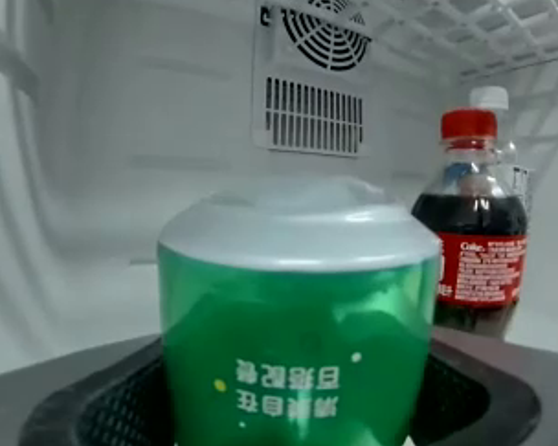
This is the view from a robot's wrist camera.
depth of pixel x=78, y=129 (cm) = 12
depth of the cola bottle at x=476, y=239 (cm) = 10
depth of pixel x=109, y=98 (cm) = 13
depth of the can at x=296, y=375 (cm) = 6
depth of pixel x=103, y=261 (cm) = 14
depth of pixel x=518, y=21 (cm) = 12
